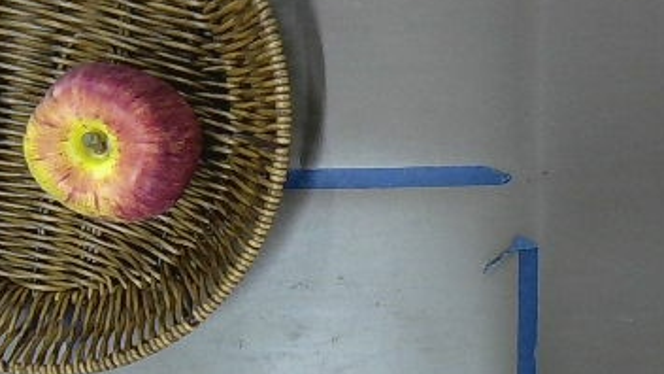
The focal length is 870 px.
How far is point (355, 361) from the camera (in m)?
0.457
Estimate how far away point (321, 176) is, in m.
0.435
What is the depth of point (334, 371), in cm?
45.9
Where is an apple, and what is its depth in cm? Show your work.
Pixel: (114, 140)
Opposite edges: (79, 210), (147, 75)
Size in pixels = √((147 − 79)² + (210 − 75)²) = 151 px
Real size ≈ 6.5 cm
Depth = focal length × real size ÷ size in pixels = 870 × 6.5 ÷ 151 = 37.5 cm
